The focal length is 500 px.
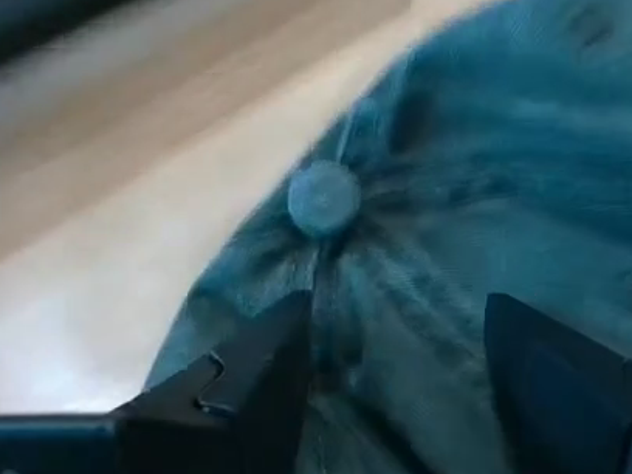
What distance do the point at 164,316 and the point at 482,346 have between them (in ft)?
0.267

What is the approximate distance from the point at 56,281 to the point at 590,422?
0.123 meters

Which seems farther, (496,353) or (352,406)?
(352,406)

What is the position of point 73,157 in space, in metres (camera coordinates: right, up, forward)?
(-0.060, 0.020, 0.131)

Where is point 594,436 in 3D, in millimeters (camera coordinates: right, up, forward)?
(38, -27, 64)

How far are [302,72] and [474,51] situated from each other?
0.047 m

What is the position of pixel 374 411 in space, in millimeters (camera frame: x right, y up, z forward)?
(14, -42, 122)

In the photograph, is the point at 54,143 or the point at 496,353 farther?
the point at 54,143

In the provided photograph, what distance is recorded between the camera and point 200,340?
128mm

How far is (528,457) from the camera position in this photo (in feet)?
0.275

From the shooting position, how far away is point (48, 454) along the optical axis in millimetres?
36

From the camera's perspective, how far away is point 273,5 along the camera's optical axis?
0.133 metres

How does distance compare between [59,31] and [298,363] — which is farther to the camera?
[59,31]

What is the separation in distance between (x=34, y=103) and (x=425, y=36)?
0.333ft

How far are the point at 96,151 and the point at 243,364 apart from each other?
8.4 cm

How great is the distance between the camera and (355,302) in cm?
12.5

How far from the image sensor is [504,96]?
0.425ft

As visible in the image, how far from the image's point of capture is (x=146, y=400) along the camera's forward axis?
0.206 ft

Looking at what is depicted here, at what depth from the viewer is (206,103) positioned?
0.133m

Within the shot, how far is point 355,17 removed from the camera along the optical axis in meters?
0.134
